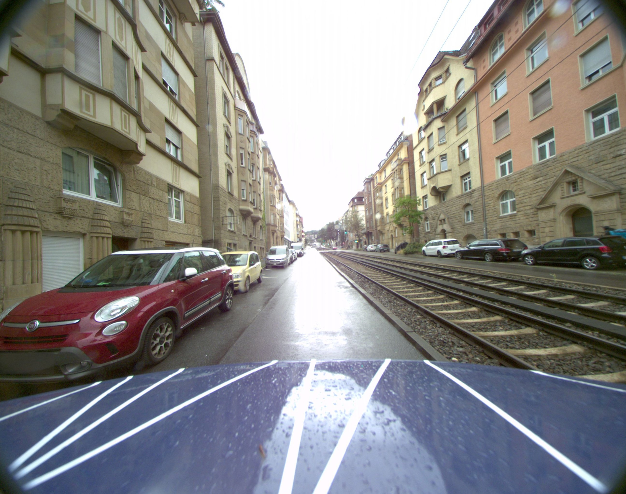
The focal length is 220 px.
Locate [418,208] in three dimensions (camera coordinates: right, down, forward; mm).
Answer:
(15870, -6272, 33343)

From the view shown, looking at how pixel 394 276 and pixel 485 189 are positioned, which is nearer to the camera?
pixel 394 276

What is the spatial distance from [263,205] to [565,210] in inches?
1149

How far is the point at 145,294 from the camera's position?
3220 millimetres

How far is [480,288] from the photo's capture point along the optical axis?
709 cm

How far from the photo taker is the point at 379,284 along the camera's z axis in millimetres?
9562

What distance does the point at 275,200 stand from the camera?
38662mm

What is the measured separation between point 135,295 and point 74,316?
2.09ft

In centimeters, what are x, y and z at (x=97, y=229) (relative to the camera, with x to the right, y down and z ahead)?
(-673, -60, 683)

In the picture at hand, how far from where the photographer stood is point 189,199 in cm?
1232

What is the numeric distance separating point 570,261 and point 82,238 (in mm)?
18932

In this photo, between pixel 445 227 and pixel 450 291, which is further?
pixel 445 227

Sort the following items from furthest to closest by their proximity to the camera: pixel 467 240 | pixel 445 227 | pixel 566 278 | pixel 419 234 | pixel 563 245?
pixel 419 234 > pixel 445 227 > pixel 467 240 > pixel 563 245 > pixel 566 278

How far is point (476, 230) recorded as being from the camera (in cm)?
2175

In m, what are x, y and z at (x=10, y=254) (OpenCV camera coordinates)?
(-6.73, 0.11, 4.87)

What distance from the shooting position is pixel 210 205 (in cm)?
1640

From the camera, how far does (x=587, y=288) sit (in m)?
6.75

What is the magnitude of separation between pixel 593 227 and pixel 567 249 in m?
5.32

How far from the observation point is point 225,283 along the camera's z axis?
546 centimetres

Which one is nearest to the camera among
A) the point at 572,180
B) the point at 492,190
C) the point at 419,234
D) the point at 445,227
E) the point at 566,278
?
the point at 566,278

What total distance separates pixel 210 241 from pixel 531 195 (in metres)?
23.8

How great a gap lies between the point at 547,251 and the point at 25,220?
19.3 metres
